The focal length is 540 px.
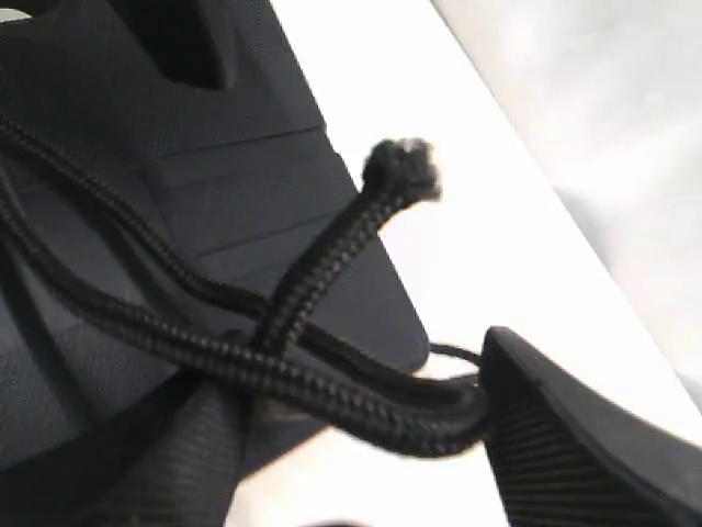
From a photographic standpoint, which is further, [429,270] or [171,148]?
[429,270]

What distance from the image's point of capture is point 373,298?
0.217m

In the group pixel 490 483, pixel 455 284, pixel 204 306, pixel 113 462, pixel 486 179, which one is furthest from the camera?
pixel 486 179

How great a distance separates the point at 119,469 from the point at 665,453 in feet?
0.235

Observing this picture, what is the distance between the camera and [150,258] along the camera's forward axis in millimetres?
177

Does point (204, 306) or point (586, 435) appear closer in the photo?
point (586, 435)

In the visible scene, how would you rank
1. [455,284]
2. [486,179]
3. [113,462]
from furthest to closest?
[486,179]
[455,284]
[113,462]

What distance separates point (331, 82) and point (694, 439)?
0.375 meters

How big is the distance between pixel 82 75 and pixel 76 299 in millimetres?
80

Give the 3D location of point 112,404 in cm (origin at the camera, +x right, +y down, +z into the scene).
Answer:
(-6.9, 4.7, 15.8)

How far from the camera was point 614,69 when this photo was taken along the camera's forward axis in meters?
0.358

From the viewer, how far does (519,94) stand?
40.9 centimetres

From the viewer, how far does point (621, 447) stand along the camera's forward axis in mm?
74

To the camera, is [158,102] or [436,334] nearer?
[158,102]

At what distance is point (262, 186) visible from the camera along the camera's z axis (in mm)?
207

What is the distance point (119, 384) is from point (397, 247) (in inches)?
7.50

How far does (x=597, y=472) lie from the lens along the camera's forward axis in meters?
0.073

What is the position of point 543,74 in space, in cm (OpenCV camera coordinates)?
(13.8, -12.0, 39.0)

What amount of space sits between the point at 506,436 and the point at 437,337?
20.9cm

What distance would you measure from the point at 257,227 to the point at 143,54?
74 millimetres

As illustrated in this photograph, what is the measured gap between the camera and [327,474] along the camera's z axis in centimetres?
24.8

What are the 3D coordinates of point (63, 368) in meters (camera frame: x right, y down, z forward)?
(-0.081, 0.036, 0.154)

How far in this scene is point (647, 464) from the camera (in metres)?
0.070
